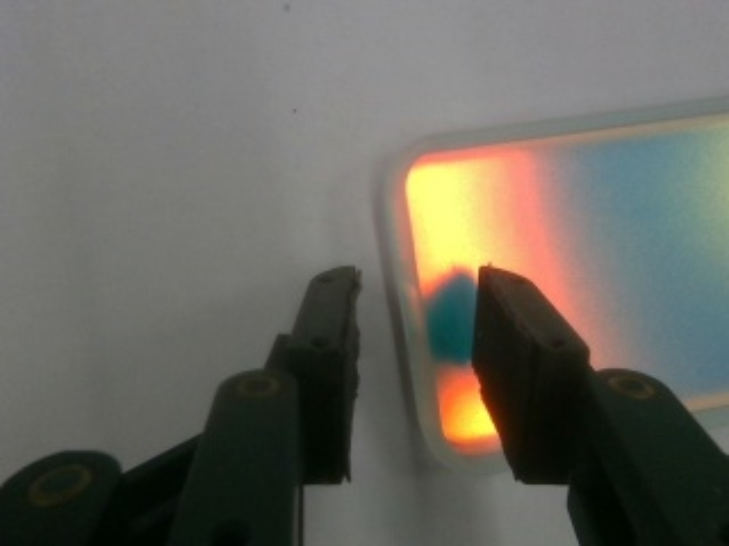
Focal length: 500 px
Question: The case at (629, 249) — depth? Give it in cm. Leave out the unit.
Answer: 12.1

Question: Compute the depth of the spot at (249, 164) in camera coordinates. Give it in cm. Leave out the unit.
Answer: 11.5

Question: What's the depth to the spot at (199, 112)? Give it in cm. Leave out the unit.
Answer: 11.4

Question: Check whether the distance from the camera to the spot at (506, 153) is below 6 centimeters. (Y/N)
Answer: N.

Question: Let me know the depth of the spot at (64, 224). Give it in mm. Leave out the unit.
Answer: 112

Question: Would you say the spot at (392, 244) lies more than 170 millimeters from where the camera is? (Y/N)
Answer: N.

